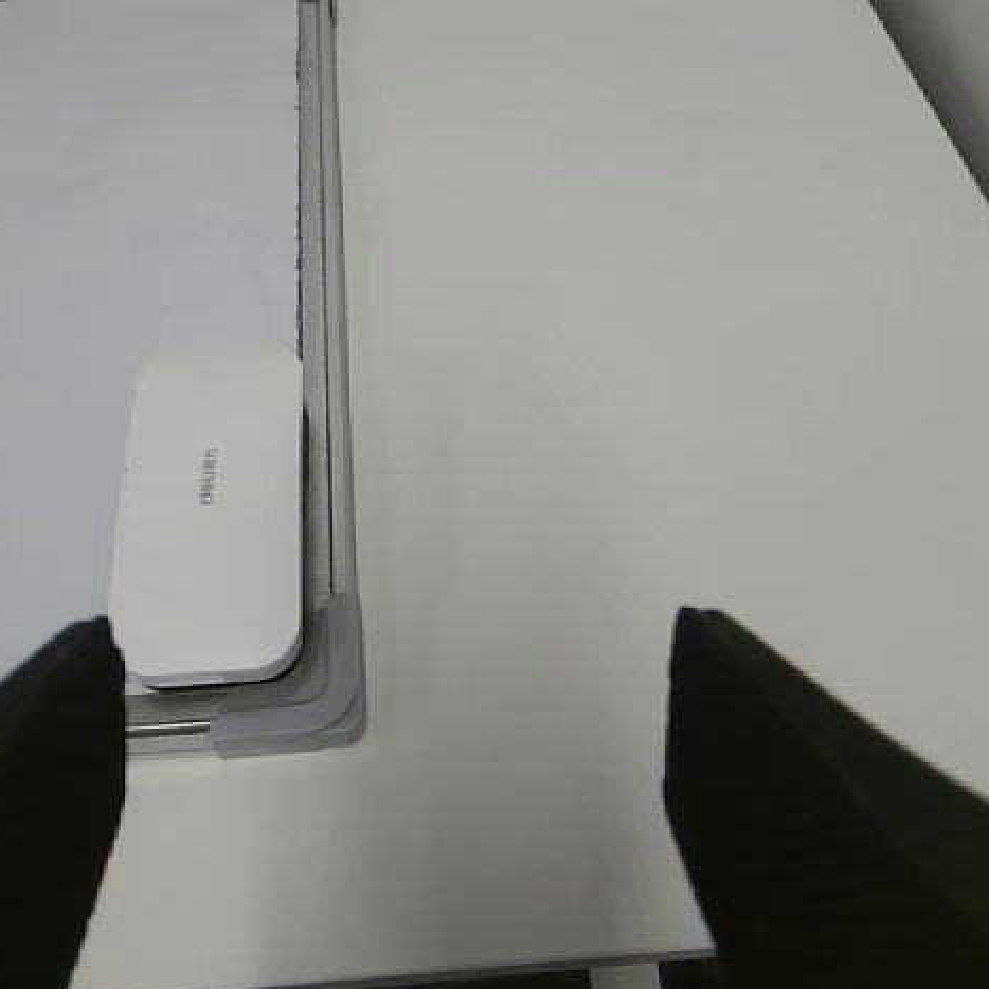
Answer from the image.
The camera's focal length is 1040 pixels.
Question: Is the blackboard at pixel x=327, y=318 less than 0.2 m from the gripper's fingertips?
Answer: nope

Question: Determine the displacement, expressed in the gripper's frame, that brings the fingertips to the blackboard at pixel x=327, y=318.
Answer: 0.021 m left, then 0.048 m down, then 0.320 m forward

